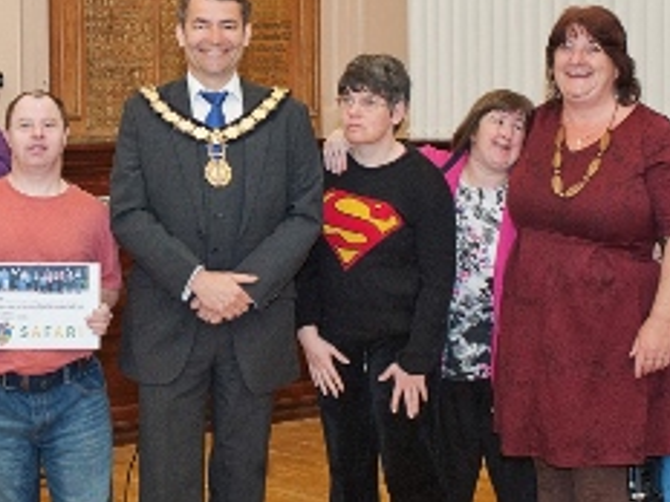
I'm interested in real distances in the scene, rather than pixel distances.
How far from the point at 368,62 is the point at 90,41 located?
4290 millimetres

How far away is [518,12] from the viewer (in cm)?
719

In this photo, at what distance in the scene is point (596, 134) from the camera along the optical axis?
154 inches

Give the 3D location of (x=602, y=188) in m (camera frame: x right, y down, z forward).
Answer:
(0.59, -0.14, 3.81)

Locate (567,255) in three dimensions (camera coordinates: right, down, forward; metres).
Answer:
(0.52, 0.01, 3.87)

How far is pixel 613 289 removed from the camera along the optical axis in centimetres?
384

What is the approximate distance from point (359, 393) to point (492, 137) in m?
0.70

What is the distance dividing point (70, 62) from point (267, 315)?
439 cm

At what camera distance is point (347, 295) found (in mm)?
3965

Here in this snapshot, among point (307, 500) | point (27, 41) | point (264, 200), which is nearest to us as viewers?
point (264, 200)

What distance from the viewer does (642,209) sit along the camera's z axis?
3.81 metres

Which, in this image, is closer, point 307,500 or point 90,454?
point 90,454

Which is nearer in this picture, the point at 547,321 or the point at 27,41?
the point at 547,321

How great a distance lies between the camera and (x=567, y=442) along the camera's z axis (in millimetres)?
3865

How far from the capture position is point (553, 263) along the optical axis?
3.88 meters

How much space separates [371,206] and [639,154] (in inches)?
24.0

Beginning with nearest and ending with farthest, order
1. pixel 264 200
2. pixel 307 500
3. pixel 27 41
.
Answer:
pixel 264 200, pixel 307 500, pixel 27 41

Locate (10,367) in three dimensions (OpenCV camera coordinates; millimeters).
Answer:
(-712, 257, 3700)

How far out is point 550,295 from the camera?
3.88m

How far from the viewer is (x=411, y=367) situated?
12.8ft

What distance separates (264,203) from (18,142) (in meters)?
0.55

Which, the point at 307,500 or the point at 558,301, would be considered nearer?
the point at 558,301

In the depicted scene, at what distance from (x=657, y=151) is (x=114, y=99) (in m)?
4.62
